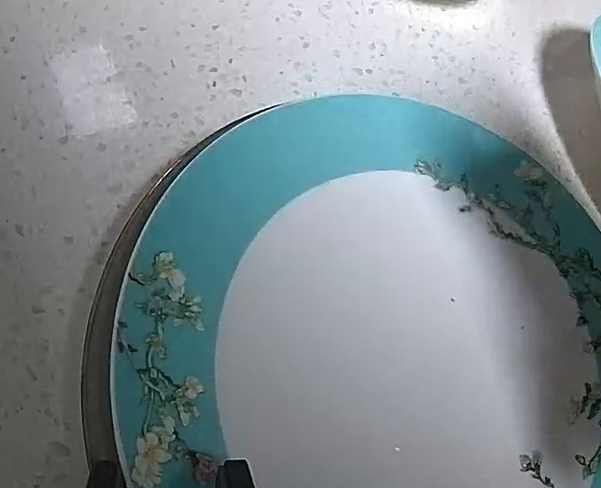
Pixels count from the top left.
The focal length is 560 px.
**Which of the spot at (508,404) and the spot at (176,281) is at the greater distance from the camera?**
Of the spot at (508,404) and the spot at (176,281), the one sitting further away is the spot at (508,404).

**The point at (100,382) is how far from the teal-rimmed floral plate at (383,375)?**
The distance separating the teal-rimmed floral plate at (383,375) and the point at (100,382) is roughly 7.7 cm.

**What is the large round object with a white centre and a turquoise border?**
It is a plate decorated with flowering branches.

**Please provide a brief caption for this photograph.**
Floral plate on a speckled countertop

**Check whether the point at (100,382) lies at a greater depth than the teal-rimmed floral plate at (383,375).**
no

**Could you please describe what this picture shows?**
A white plate with a wide teal rim and blossom branches rests on a pale speckled surface, with two dark gripper tips visible at the lower left edge.

